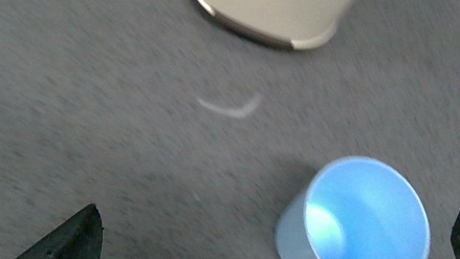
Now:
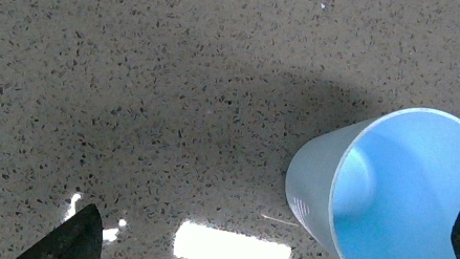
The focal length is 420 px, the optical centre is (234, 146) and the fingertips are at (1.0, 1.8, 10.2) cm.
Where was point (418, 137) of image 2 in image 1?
[362, 188]
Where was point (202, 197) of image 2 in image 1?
[212, 245]
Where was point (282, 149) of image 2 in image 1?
[272, 212]
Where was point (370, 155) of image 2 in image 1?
[336, 214]
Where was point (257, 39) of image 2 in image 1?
[254, 134]
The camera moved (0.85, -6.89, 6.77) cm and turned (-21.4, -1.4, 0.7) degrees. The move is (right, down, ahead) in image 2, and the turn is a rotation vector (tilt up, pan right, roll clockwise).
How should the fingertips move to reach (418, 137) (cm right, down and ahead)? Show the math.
Match in image 1: (362, 188)
Lens distortion: small
Corrected for the turn = (362, 188) rotated by (21.4, 1.4, -0.7) degrees = (378, 26)
Shift in y = 26 - 137 = -111 px
Pixels from centre = 26 - 146 = -120 px
Depth = (focal length * move down - pixels from centre * move ahead) / shift = (420 * (-6.89) - (-120) * 6.77) / (-111) = (-2893.8 - (-812.4)) / (-111) = -2081.4 / (-111) = 18.8 cm
Right of the camera = (x - centre x) * depth / focal length = (418 - 234) * 18.8 / 420 = 8.2 cm
Down from the camera = (y - centre y) * depth / focal length = (137 - 146) * 18.8 / 420 = -0.4 cm
From the fingertips = (right, down, depth) - fingertips = (8.2, -0.4, 18.8) - (1.0, 1.8, 10.2) = (7.2, -2.2, 8.6) cm
Between the fingers? no
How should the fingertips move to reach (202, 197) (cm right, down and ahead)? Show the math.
Match in image 1: (212, 245)
Lens distortion: small
Corrected for the turn = (212, 245) rotated by (21.4, 1.4, -0.7) degrees = (223, 86)
Shift in y = 86 - 197 = -111 px
Pixels from centre = 86 - 146 = -60 px
Depth = (focal length * move down - pixels from centre * move ahead) / shift = (420 * (-6.89) - (-60) * 6.77) / (-111) = (-2893.8 - (-406.2)) / (-111) = -2487.6 / (-111) = 22.4 cm
Right of the camera = (x - centre x) * depth / focal length = (202 - 234) * 22.4 / 420 = -1.7 cm
Down from the camera = (y - centre y) * depth / focal length = (197 - 146) * 22.4 / 420 = 2.7 cm
From the fingertips = (right, down, depth) - fingertips = (-1.7, 2.7, 22.4) - (1.0, 1.8, 10.2) = (-2.7, 0.9, 12.2) cm
Between the fingers? no
